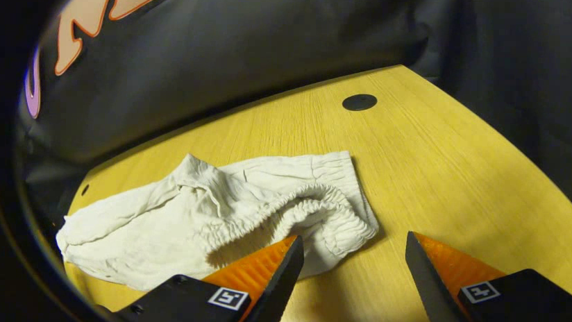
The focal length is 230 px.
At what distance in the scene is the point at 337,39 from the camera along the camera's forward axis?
13.68 inches

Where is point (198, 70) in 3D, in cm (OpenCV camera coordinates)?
(-18.2, -18.6, 37.5)

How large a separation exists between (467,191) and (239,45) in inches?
16.41

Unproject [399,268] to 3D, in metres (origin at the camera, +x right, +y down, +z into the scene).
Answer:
(0.076, 0.093, 0.131)

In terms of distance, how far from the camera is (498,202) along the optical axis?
0.410 feet

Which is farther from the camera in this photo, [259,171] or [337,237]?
[259,171]

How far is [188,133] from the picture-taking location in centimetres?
43.7

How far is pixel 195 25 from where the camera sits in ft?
1.001

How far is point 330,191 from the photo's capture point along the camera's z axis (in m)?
0.173

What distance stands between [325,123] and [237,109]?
8.70 inches

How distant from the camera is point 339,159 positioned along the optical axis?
218 mm

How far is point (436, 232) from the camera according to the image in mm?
137

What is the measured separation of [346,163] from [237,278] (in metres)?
0.158

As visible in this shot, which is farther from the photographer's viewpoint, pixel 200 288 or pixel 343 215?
pixel 343 215

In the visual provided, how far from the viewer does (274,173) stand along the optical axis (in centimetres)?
23.9

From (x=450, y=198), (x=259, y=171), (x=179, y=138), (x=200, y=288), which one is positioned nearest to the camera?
(x=200, y=288)

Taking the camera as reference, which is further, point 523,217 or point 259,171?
point 259,171

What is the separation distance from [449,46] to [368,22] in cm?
21.5

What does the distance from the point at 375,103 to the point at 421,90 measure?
91 millimetres

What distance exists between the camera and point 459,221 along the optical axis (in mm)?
133

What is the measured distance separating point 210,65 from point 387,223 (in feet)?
1.327

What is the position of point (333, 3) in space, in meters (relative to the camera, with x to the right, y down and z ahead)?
(0.059, -0.309, 0.291)

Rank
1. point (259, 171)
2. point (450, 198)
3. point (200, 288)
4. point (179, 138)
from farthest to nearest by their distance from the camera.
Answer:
point (179, 138)
point (259, 171)
point (450, 198)
point (200, 288)
